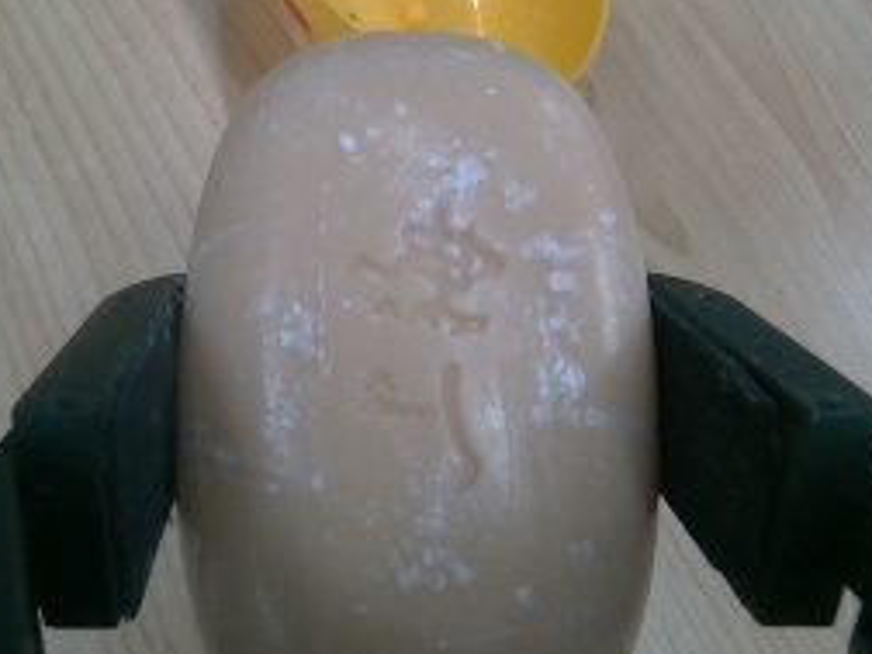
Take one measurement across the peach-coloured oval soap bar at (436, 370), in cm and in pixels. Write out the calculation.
Actual span ~ 5.1 cm
Endpoints: (181, 370), (648, 370)
Span in pixels = 648 - 181 = 467 px
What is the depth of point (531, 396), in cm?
7.6
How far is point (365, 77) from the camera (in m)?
0.09
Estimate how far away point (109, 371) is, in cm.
7.1
